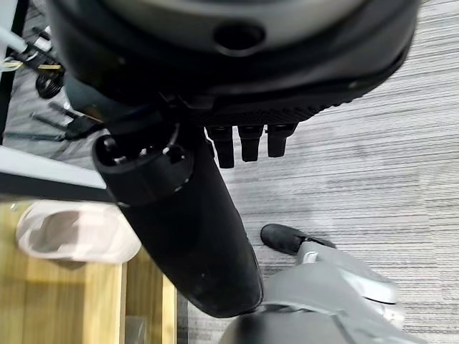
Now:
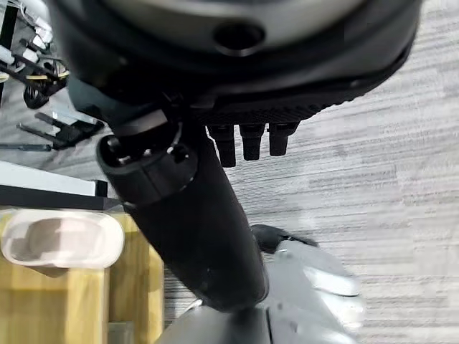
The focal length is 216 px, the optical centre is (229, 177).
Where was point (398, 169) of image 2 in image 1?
[421, 173]
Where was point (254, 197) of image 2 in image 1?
[269, 196]
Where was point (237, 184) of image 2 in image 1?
[251, 182]
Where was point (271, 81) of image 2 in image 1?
on the gripper
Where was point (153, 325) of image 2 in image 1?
[167, 320]
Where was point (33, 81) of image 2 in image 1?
[45, 70]
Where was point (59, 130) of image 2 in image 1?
[71, 120]
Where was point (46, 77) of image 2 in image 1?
[58, 67]
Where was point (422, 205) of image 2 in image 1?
[445, 210]
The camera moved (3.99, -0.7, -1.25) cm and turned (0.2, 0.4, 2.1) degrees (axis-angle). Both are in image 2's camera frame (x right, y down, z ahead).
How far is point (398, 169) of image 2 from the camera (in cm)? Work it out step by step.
Match in image 1: (421, 173)
Lens distortion: small
Corrected for the turn = (421, 173) rotated by (-0.2, -0.4, -2.1) degrees = (418, 167)
Shift in x = 418 - 398 = 20 px
Pixels from centre = 418 - 229 = 189 px
Depth = (focal length * move right - pixels from centre * move ahead) / shift = (216 * 3.99 - 189 * (-1.25)) / 20 = (861.84 - (-236.25)) / 20 = 1098.09 / 20 = 54.9 cm
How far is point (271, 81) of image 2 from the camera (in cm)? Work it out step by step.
Match in image 1: it moves with the camera, so can't triangulate
Depth ≈ 4.9 cm
